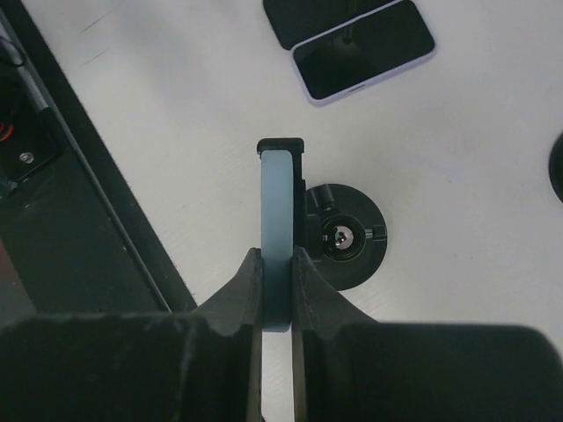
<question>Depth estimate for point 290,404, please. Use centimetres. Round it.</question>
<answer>I'd estimate 35 cm.</answer>
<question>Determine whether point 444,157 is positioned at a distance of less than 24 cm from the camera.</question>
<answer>no</answer>
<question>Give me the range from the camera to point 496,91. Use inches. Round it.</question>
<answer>Close to 14 in.</answer>
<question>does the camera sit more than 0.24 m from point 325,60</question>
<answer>yes</answer>
